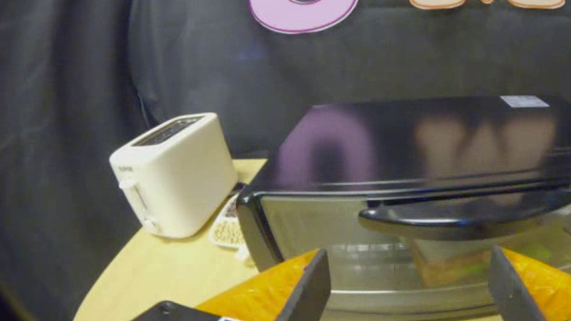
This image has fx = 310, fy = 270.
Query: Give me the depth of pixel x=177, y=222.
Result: Depth: 444 mm.
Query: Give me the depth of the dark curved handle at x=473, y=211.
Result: Depth: 139 mm.
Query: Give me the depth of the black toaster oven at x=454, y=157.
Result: Depth: 184 mm.
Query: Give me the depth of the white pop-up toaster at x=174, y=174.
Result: Depth: 438 mm.
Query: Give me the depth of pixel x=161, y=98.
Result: Depth: 818 mm.
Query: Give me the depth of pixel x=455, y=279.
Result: Depth: 191 mm.
